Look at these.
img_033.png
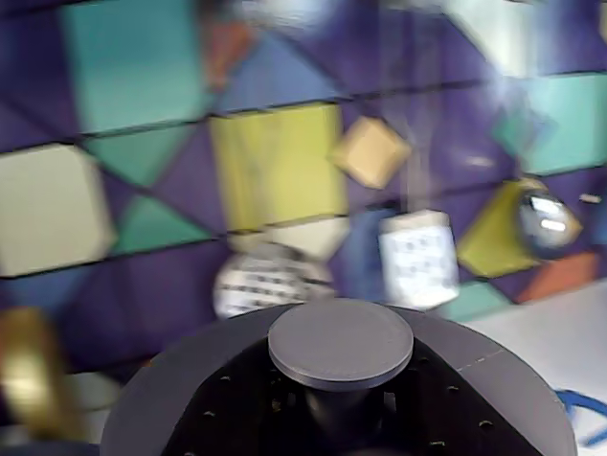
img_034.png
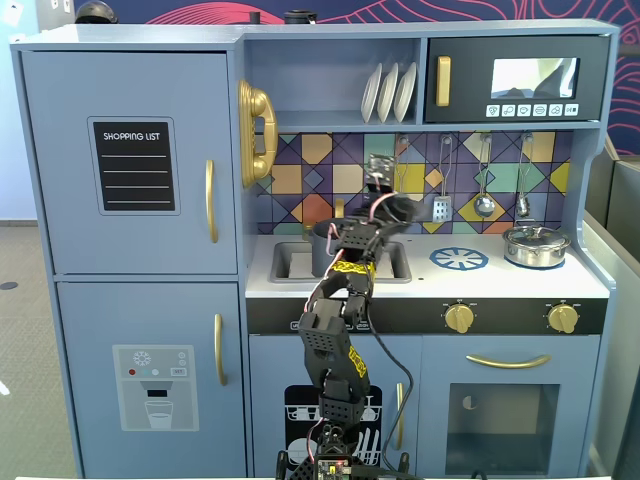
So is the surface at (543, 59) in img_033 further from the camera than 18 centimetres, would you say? yes
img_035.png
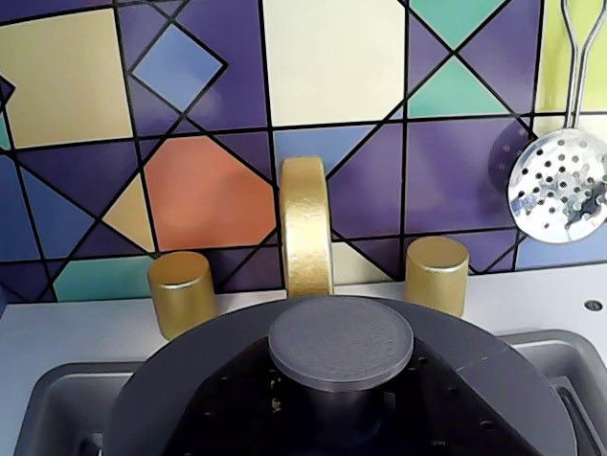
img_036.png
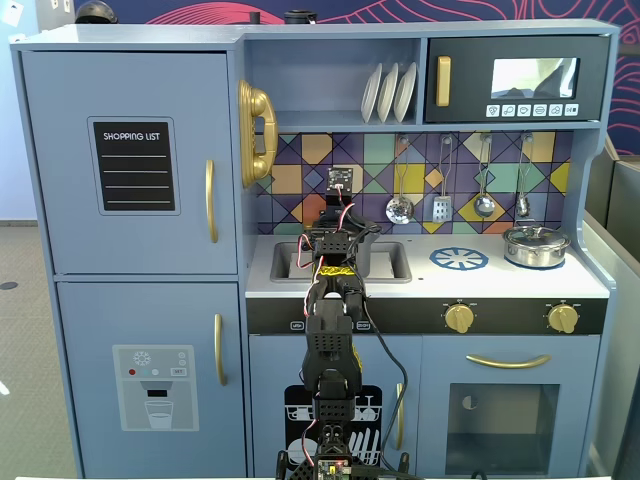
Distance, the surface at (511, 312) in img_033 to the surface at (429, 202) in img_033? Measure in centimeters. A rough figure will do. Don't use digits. ten centimetres
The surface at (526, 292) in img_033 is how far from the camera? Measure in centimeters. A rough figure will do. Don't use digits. thirty-nine centimetres
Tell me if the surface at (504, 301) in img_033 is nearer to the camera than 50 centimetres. yes
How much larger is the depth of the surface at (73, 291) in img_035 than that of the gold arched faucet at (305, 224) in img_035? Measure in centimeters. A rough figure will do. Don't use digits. twelve centimetres
